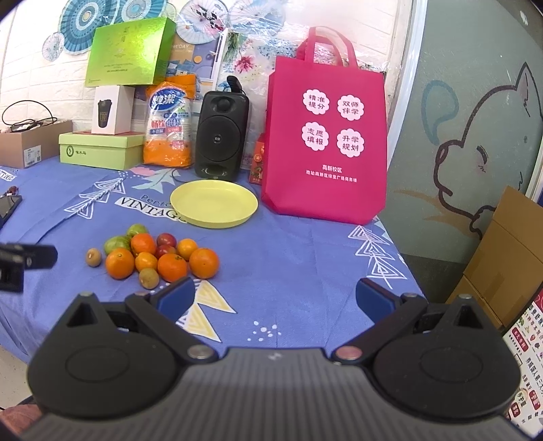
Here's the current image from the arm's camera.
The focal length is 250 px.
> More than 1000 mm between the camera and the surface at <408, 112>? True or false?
False
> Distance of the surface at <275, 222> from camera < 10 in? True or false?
False
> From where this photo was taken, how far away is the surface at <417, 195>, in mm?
About 796 mm.
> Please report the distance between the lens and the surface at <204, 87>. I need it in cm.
Estimated at 66.4 cm.
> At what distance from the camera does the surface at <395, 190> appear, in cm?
Close to 79.1 cm.
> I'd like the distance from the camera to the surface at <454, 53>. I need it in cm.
The camera is 55.5 cm from the surface at <454, 53>.
